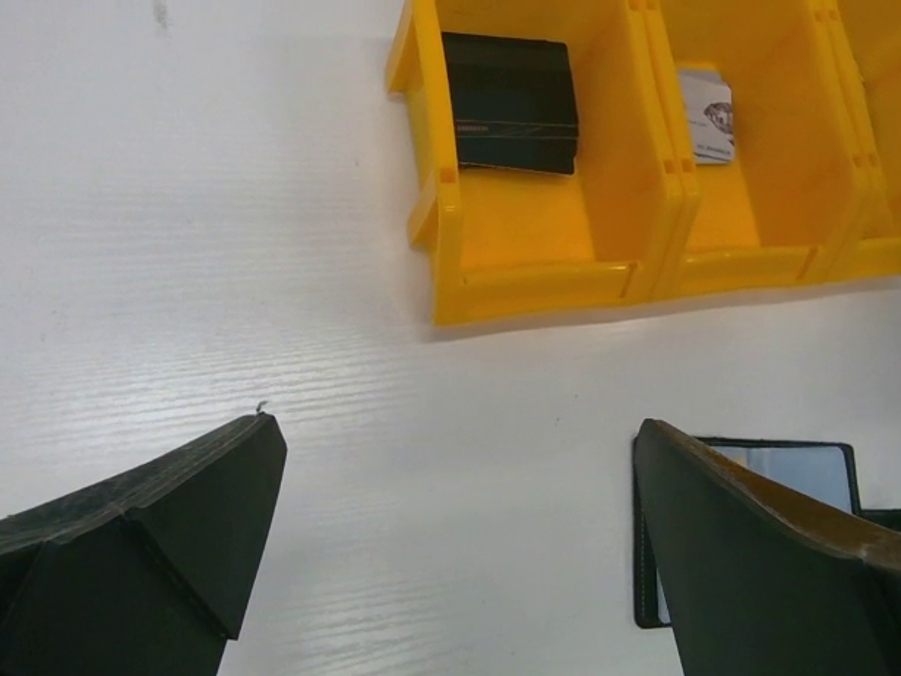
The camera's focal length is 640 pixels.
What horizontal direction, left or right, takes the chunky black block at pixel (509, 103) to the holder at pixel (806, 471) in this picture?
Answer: Right.
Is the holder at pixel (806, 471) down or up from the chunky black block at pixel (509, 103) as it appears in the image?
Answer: Down.
